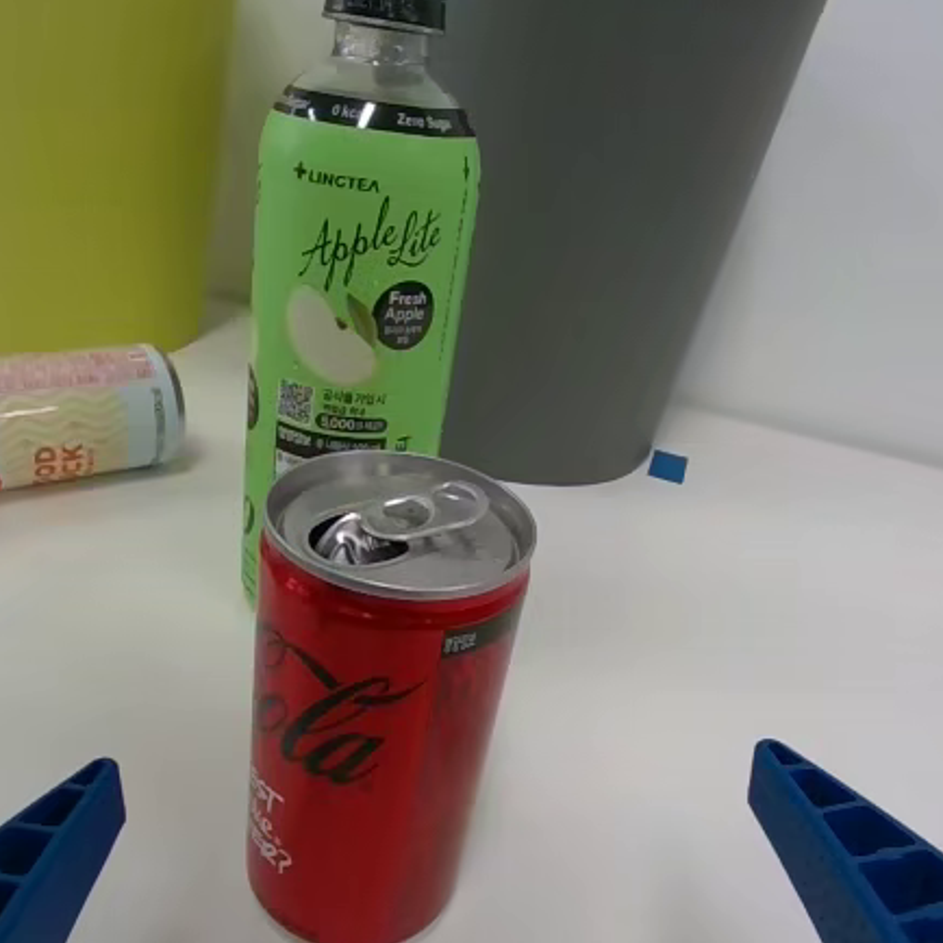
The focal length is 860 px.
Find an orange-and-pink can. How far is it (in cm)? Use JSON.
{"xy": [40, 422], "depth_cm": 32.5}
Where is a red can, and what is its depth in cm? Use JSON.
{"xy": [381, 700], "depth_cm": 15.2}
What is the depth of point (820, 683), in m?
0.312
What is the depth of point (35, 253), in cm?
43.0
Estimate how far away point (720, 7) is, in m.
0.303
